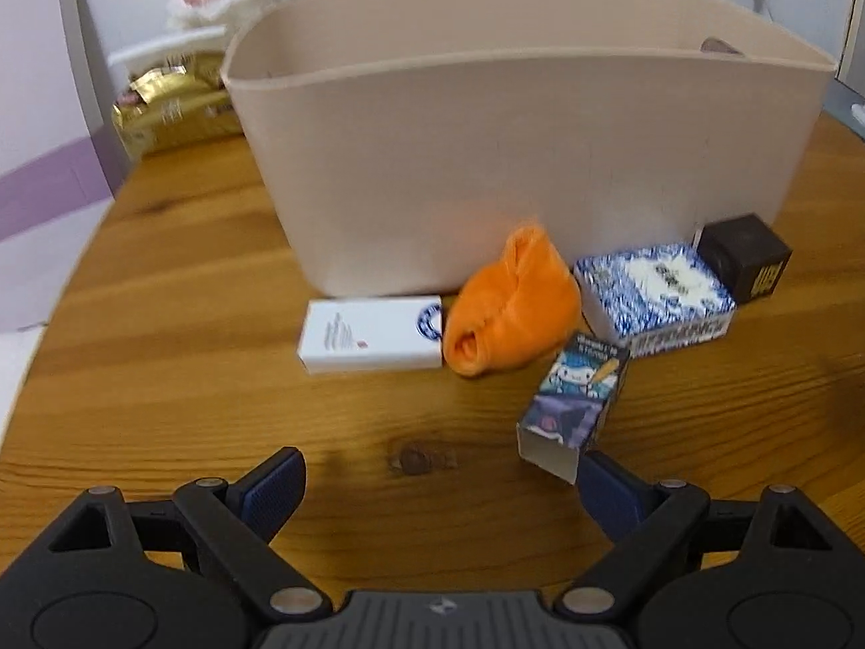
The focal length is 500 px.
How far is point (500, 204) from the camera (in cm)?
18.0
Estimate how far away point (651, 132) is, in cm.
16.3
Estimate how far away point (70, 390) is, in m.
0.208
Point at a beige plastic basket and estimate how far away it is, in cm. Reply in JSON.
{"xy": [422, 116], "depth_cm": 14.6}
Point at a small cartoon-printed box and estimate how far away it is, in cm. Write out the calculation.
Pixel: (562, 420)
Edges: (539, 386), (604, 419)
Apparent span = sqrt((604 - 539)^2 + (419 - 386)^2) = 73 px
Actual span: about 2.5 cm
Distance = focal length * actual span / apparent span = 500 * 2.5 / 73 = 17.1 cm
